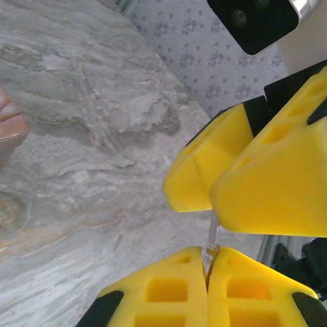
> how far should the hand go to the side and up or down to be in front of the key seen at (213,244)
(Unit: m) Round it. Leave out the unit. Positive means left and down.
0.00, -0.01
